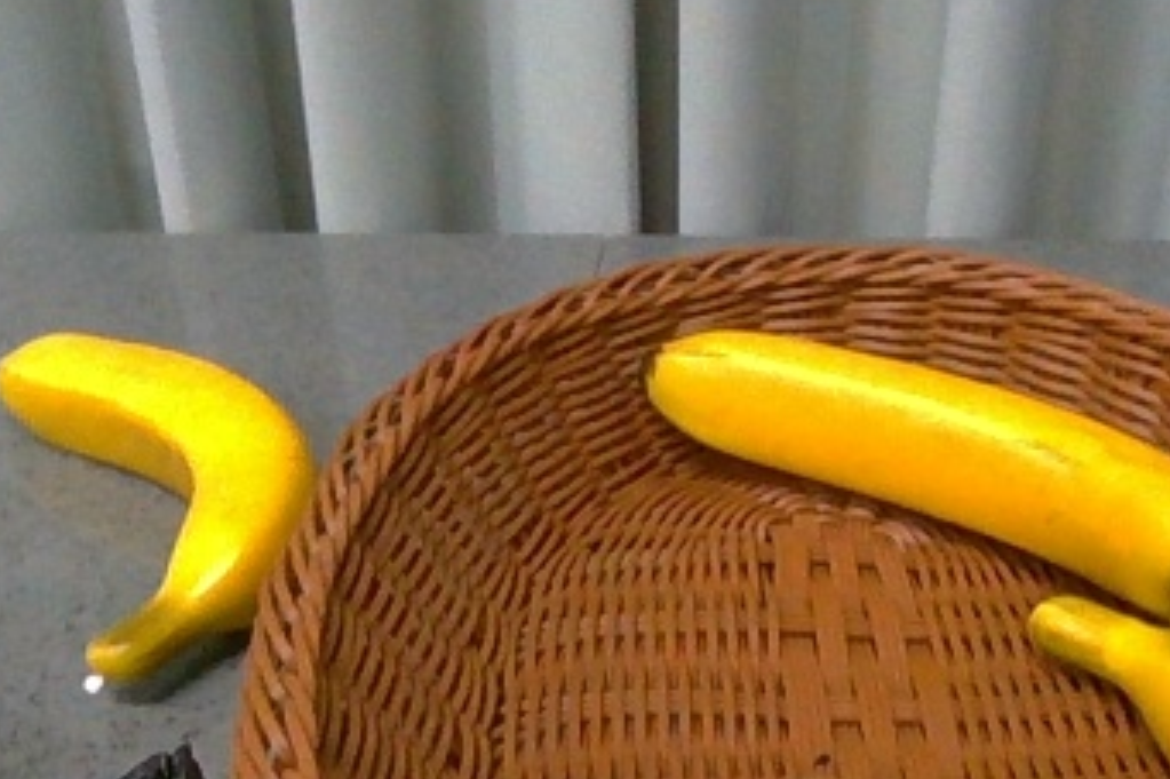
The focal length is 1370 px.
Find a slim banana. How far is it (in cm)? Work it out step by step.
Location: (996, 461)
Edges: (942, 517), (993, 390)
Span in pixels = √((993 − 942)² + (517 − 390)²) = 137 px
True span ≈ 3.8 cm
Distance = focal length × true span / span in pixels = 1370 × 3.8 / 137 = 38.0 cm
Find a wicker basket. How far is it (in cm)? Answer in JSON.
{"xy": [667, 770], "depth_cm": 31.6}
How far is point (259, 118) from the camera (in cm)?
66.1
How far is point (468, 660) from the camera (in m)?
0.331
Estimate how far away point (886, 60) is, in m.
0.634
